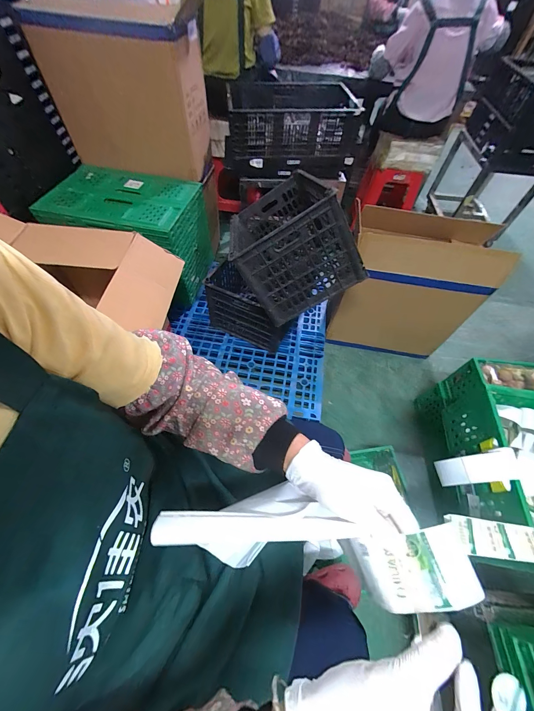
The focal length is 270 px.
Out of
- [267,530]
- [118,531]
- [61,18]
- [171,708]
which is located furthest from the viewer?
[61,18]

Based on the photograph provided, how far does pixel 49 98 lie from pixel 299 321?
1412 mm

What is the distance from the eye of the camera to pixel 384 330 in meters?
1.348

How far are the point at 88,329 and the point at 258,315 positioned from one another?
934 millimetres

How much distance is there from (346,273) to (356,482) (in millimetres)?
760

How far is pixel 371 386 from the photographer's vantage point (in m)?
1.439

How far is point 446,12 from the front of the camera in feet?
3.911

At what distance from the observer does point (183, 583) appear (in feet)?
1.196

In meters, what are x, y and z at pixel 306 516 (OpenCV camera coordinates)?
(0.039, 0.161, 0.280)

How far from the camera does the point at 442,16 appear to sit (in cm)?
123.5

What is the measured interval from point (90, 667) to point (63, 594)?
0.087 m

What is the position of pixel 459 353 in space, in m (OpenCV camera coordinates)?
(1.111, -0.016, 1.587)

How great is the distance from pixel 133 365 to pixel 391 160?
6.662 feet

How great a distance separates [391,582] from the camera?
0.259 m

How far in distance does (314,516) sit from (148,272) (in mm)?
900

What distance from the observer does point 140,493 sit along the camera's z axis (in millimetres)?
297

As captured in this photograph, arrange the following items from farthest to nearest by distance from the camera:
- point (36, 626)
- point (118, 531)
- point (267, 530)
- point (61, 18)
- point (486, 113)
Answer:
1. point (486, 113)
2. point (61, 18)
3. point (267, 530)
4. point (118, 531)
5. point (36, 626)

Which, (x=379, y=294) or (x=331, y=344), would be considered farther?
(x=331, y=344)

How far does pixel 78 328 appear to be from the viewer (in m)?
0.232

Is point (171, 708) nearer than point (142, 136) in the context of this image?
Yes

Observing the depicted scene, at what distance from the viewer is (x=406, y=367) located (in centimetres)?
149.9

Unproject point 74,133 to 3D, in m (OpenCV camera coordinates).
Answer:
(-0.921, -1.067, 1.292)

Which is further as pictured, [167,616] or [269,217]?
[269,217]
